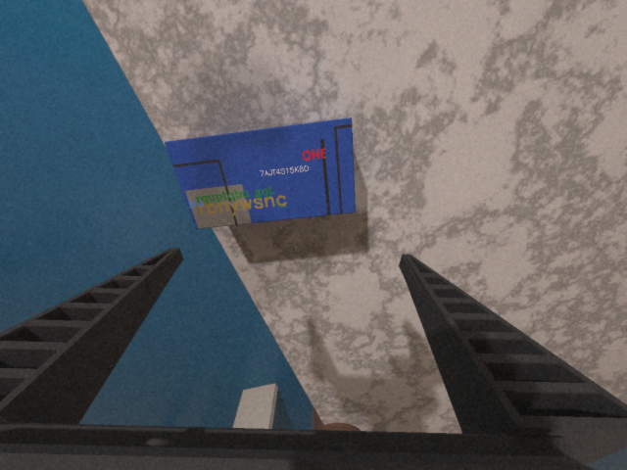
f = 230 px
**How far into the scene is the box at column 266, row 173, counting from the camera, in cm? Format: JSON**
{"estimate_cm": 16.6}

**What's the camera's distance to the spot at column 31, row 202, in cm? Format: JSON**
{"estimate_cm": 90.6}

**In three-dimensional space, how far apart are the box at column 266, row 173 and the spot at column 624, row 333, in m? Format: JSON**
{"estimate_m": 0.484}

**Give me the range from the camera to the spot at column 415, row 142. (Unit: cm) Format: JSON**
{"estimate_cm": 20.3}

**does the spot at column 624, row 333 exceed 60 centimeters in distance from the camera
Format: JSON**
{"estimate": false}

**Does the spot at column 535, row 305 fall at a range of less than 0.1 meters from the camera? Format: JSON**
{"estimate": false}

